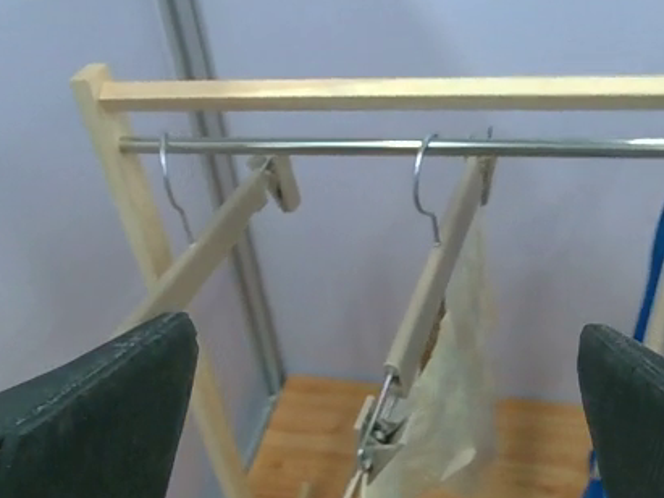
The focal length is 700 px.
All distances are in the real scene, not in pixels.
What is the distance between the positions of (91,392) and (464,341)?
0.43 m

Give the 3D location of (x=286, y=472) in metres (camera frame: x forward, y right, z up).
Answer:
(0.879, -0.054, -0.278)

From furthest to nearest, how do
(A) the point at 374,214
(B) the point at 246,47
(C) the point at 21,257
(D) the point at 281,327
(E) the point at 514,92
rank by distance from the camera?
1. (D) the point at 281,327
2. (A) the point at 374,214
3. (B) the point at 246,47
4. (C) the point at 21,257
5. (E) the point at 514,92

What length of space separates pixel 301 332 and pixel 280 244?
0.15 meters

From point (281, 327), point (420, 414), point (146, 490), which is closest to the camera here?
point (146, 490)

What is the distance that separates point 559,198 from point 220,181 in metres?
0.38

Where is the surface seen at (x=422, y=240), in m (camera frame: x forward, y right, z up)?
(0.812, 0.107, 0.011)

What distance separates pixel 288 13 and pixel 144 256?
0.35 meters

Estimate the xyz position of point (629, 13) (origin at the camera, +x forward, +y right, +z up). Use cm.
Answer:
(61.0, 27.1, 21.4)

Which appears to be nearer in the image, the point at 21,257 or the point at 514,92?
the point at 514,92

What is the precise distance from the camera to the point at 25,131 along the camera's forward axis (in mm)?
535

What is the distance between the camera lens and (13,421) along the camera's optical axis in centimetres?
8.9

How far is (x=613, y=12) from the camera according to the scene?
61.3 centimetres

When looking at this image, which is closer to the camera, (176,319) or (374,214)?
(176,319)

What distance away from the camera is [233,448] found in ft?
1.96

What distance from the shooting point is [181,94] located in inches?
14.52

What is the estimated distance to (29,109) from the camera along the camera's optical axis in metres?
0.54

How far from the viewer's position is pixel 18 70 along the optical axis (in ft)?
1.72

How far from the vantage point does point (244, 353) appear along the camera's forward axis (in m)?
0.94

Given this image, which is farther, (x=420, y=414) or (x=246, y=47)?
(x=246, y=47)

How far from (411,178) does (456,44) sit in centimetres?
15.6

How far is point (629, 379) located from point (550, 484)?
77.9cm

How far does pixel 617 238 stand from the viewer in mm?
740
